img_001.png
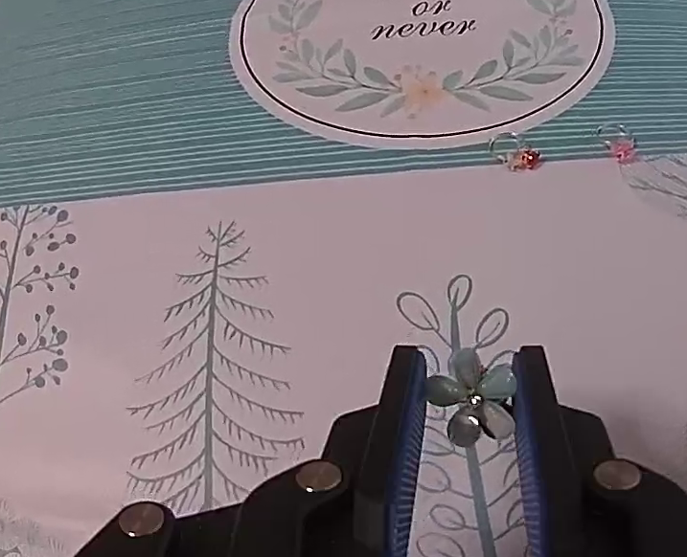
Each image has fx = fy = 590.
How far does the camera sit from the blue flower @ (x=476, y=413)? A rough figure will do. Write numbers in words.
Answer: thirteen centimetres
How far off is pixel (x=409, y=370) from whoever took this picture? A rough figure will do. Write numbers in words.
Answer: eleven centimetres
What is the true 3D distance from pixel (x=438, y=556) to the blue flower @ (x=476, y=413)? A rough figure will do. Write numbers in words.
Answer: six centimetres
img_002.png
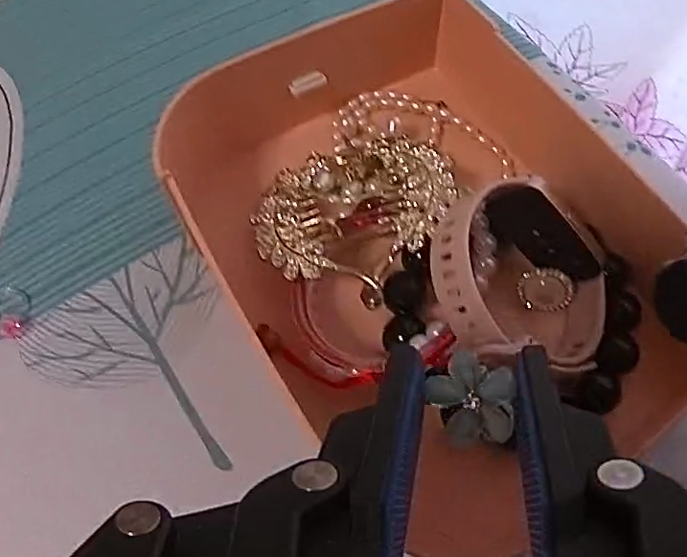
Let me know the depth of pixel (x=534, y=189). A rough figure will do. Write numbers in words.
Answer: seventeen centimetres
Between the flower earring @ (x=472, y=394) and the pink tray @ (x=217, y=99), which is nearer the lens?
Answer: the flower earring
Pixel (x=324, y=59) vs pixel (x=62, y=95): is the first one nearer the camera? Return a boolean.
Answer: true
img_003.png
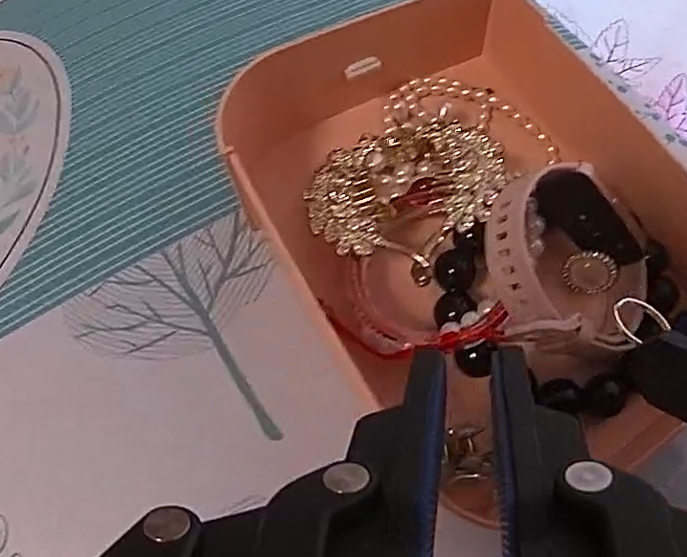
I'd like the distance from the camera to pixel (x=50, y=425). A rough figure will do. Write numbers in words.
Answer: nineteen centimetres
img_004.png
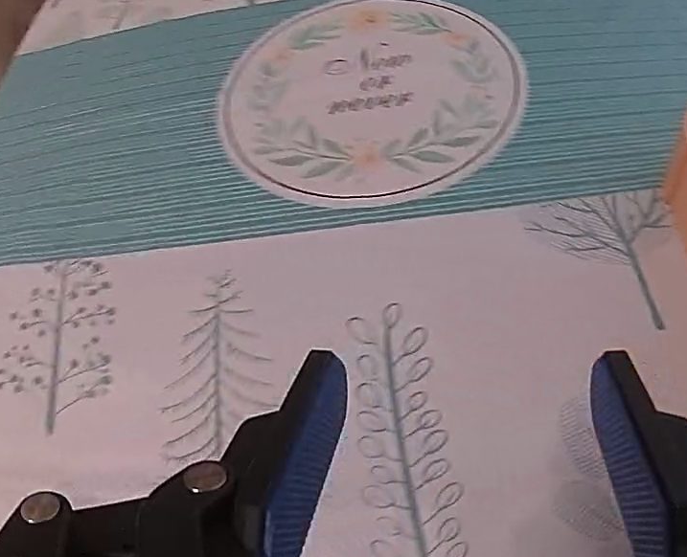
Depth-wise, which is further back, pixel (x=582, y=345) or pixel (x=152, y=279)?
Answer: pixel (x=152, y=279)
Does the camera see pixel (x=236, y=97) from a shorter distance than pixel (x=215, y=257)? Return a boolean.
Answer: false
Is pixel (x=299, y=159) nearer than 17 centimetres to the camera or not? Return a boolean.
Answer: false
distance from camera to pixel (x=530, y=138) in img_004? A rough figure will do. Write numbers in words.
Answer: thirty-two centimetres
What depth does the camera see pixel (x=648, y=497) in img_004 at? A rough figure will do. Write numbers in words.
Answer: eight centimetres
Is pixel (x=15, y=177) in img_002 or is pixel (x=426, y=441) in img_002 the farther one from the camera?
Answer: pixel (x=15, y=177) in img_002
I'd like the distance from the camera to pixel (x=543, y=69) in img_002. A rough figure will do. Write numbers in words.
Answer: twenty-five centimetres
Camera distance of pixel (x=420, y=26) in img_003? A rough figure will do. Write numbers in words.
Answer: twenty-two centimetres
